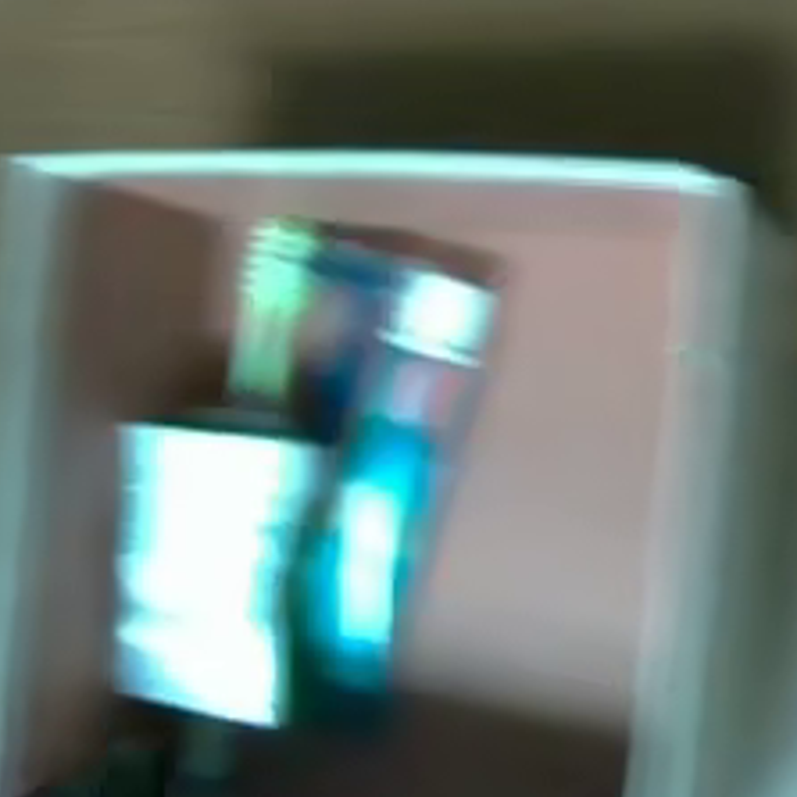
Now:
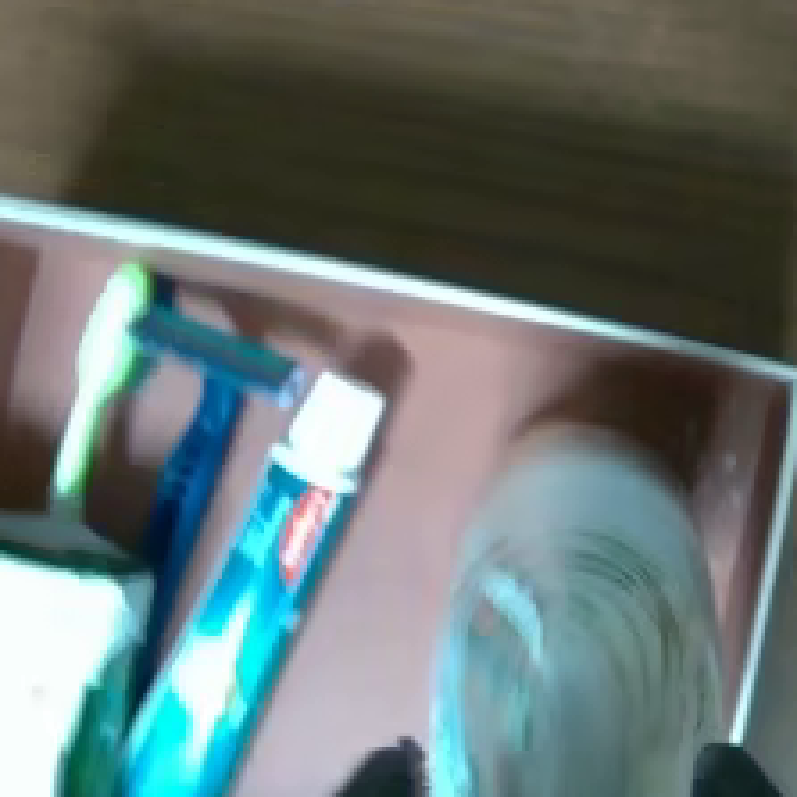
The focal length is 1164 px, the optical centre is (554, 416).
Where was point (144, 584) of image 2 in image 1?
[316, 447]
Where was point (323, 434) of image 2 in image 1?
[437, 321]
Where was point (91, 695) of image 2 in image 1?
[283, 528]
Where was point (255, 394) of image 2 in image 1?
[383, 298]
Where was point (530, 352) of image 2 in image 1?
[587, 237]
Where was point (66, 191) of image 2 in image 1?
hidden
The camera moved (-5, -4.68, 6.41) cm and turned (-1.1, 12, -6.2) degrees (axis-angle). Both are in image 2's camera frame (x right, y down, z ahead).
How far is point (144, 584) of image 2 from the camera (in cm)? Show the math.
Match in image 1: (316, 447)
Lens distortion: small
With the camera's turn undone = (316, 447) rotated by (1.1, -12, 6.2) degrees = (46, 384)
Disparity in y = 384 − 584 = -200 px
Pixels from centre = 384 − 416 = -32 px
Depth = (focal length × move down − pixels from centre × move ahead) / disparity = (1164 × (-4.68) − (-32) × 6.41) / (-200) = (-5447.52 − (-205.12)) / (-200) = -5242.4 / (-200) = 26.2 cm
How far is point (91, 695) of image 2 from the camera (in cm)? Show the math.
Match in image 1: (283, 528)
Lens distortion: small
With the camera's turn undone = (283, 528) rotated by (1.1, -12, 6.2) degrees = (-1, 467)
Disparity in y = 467 − 695 = -228 px
Pixels from centre = 467 − 416 = 51 px
Depth = (focal length × move down − pixels from centre × move ahead) / disparity = (1164 × (-4.68) − 51 × 6.41) / (-228) = (-5447.52 − 326.91) / (-228) = -5774.43 / (-228) = 25.3 cm
